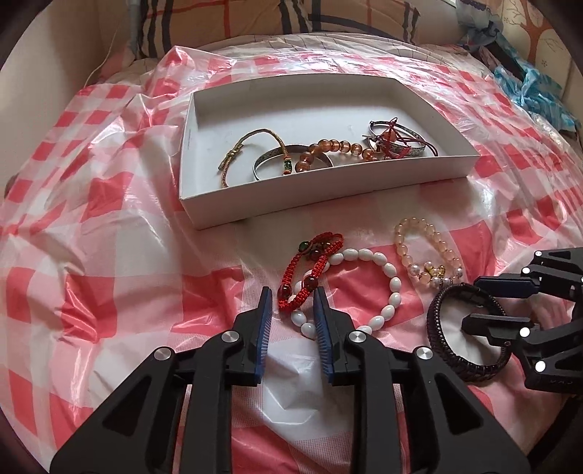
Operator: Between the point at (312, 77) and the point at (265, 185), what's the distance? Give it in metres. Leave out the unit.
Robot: 0.206
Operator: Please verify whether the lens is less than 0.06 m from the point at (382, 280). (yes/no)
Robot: no
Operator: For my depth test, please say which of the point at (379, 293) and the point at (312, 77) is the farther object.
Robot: point at (312, 77)
